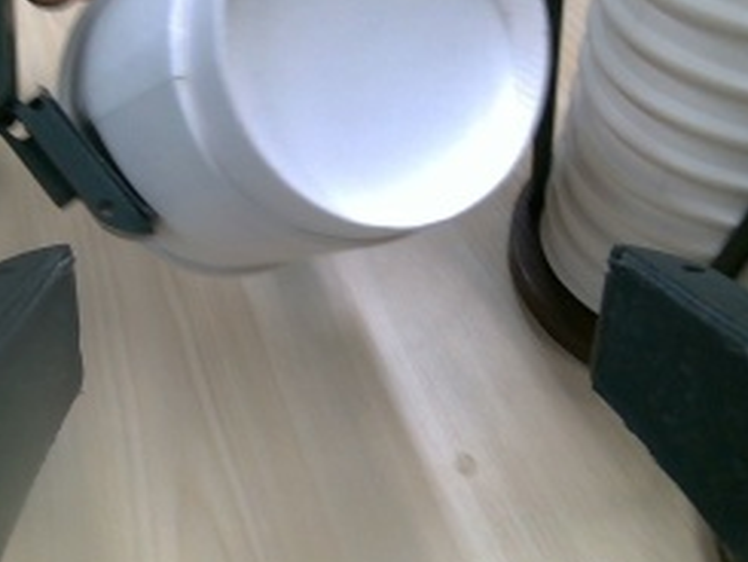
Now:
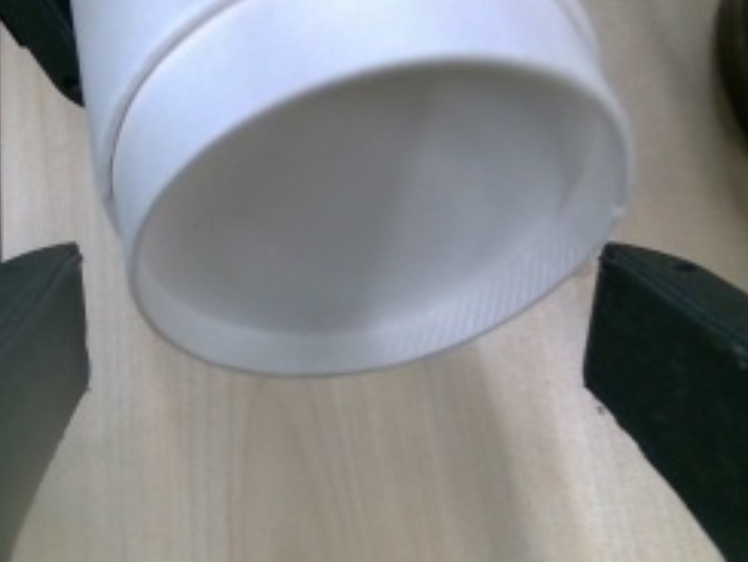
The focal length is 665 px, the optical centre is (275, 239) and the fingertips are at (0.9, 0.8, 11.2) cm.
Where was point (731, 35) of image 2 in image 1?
[520, 273]
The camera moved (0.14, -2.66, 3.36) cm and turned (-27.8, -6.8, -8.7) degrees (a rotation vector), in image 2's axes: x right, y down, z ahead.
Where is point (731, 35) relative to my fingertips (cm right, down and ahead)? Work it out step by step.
Same point in image 1: (520, 273)
Lens distortion: small
With the camera's turn undone = (520, 273) rotated by (27.8, 6.8, 8.7) degrees = (659, -24)
Parallax in x = 659 - 731 = -72 px
Pixels from centre = 659 - 275 = 384 px
Depth = (focal length · move right - pixels from centre · move ahead) / parallax = (665 · 0.14 - 384 · 3.36) / (-72) = (93.1 - 1290.24) / (-72) = -1197.14 / (-72) = 16.6 cm
Right of the camera ≈ 11.5 cm
Down from the camera ≈ -5.2 cm
Offset = (right, down, depth) - fingertips = (11.5, -5.2, 16.6) - (0.9, 0.8, 11.2) = (10.6, -6.0, 5.4) cm
Between the fingers? no
